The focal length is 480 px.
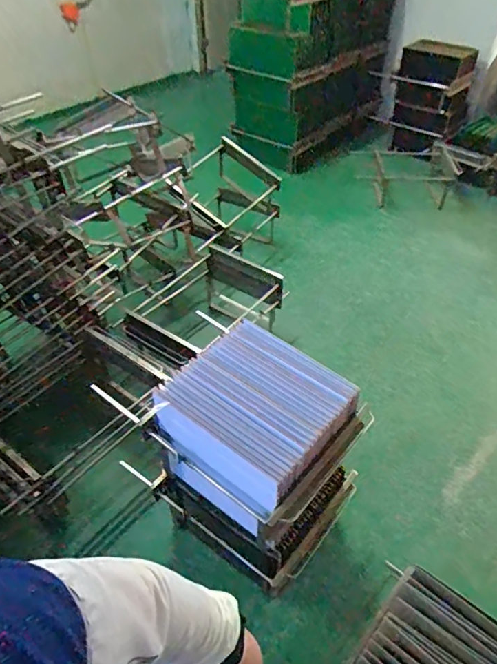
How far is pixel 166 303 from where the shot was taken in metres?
2.443

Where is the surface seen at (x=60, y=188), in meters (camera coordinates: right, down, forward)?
(-0.641, -0.487, 1.720)

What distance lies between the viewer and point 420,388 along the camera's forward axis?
2127mm

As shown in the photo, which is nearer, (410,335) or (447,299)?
(410,335)

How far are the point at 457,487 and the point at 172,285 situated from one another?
152.6 centimetres

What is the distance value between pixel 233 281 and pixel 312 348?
59.7 cm

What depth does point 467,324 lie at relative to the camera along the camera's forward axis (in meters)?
2.561

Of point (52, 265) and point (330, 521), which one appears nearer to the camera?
point (330, 521)

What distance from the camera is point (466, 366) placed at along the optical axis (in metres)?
2.304

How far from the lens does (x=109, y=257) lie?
7.058 feet

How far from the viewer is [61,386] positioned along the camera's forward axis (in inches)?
81.11

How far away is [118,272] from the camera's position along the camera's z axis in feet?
7.124

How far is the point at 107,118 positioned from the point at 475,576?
2.262 m

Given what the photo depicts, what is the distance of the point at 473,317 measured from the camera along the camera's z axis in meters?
2.606

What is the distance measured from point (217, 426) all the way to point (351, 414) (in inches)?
13.35

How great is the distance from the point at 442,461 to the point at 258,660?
1.441 m

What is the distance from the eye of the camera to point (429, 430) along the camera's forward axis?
190.0 centimetres

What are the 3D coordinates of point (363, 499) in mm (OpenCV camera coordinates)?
(397, 574, 1609)

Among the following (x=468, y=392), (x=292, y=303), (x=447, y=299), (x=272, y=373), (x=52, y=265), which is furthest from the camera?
(x=447, y=299)

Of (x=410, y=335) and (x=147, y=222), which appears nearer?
(x=410, y=335)

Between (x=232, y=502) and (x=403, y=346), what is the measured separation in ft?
4.879

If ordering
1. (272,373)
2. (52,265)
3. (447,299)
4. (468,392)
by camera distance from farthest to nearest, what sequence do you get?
(447,299) → (468,392) → (52,265) → (272,373)

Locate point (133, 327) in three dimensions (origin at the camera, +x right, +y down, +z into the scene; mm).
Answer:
(-527, -17, 2267)
